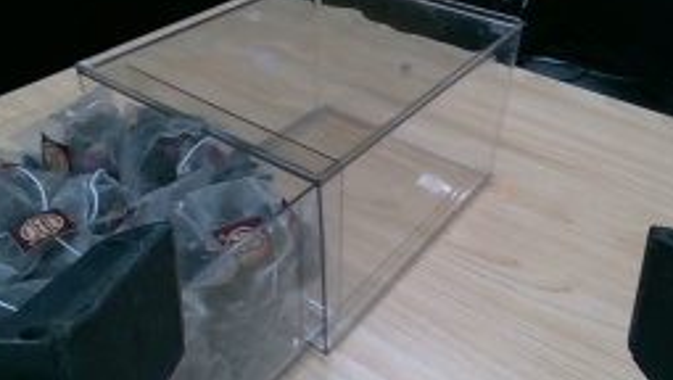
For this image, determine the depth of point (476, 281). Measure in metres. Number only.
0.325
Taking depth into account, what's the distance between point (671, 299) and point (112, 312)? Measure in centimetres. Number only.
8.1
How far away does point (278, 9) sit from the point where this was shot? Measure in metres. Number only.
0.390
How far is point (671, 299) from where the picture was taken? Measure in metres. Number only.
0.085
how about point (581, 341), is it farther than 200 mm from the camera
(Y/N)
Y
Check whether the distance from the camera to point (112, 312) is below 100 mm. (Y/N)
Y
